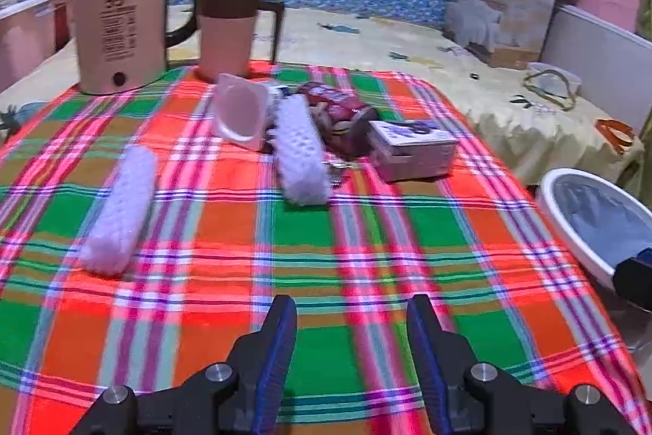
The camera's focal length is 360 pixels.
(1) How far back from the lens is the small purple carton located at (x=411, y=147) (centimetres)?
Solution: 29.7
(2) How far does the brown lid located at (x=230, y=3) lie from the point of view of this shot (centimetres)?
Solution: 36.8
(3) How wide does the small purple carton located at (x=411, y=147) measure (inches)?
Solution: 3.1
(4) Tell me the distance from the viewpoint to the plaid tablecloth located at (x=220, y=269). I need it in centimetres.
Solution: 20.4
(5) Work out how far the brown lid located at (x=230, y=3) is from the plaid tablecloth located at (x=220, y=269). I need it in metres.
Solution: 0.342
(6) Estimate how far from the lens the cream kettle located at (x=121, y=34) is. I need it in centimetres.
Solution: 33.7
